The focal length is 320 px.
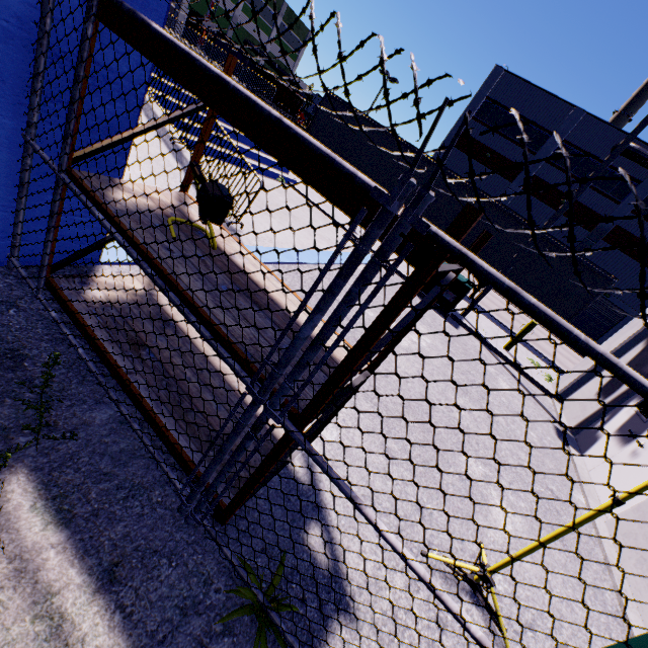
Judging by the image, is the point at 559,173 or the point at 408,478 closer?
the point at 408,478

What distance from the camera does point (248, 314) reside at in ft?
7.06

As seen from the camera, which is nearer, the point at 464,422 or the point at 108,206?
the point at 108,206

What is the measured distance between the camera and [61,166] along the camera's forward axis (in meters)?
2.04

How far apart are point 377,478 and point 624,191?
36492 millimetres

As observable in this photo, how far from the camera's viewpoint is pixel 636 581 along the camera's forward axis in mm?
3969

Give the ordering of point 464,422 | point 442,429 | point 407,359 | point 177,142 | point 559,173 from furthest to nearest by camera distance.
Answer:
point 559,173 > point 177,142 > point 407,359 > point 464,422 > point 442,429

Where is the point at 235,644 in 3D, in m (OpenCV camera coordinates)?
(-0.46, 1.67, 1.69)

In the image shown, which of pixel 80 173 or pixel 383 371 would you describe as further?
pixel 383 371

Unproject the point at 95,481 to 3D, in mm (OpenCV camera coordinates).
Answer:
(-1341, 924, 1902)

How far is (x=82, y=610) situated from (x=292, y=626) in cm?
110

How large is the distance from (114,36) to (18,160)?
1097 mm

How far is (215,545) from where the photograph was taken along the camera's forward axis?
1.98m

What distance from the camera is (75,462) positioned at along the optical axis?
6.30ft

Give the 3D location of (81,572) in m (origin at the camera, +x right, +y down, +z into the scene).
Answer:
(-1.19, 1.22, 1.59)

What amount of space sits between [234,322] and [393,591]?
89.3 inches

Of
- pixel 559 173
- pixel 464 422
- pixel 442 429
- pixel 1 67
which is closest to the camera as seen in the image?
pixel 1 67

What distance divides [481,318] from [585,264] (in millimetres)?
4458

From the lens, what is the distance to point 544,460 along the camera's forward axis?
18.7ft

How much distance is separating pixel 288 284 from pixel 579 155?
4.83 m

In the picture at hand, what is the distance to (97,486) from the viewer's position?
189 centimetres

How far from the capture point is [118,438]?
2150 mm

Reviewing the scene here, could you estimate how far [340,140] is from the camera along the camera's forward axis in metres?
16.3
